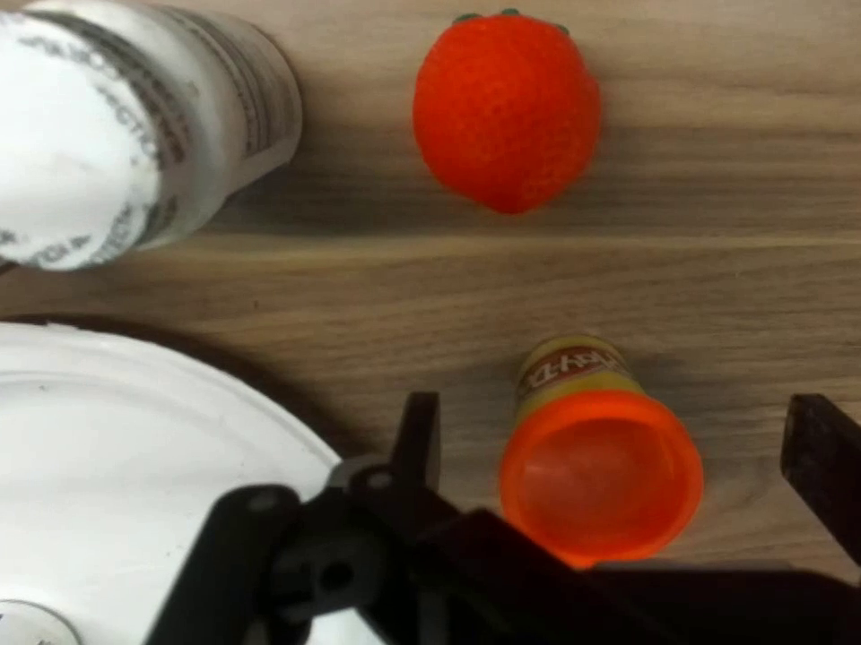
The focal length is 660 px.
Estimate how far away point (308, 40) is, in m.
0.173
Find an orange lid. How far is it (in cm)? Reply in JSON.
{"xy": [601, 468], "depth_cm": 16.6}
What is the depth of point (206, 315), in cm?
20.3
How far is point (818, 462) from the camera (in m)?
0.144
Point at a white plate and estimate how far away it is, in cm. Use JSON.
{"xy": [91, 435], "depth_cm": 21.7}
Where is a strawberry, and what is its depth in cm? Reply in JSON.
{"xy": [506, 106], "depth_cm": 13.9}
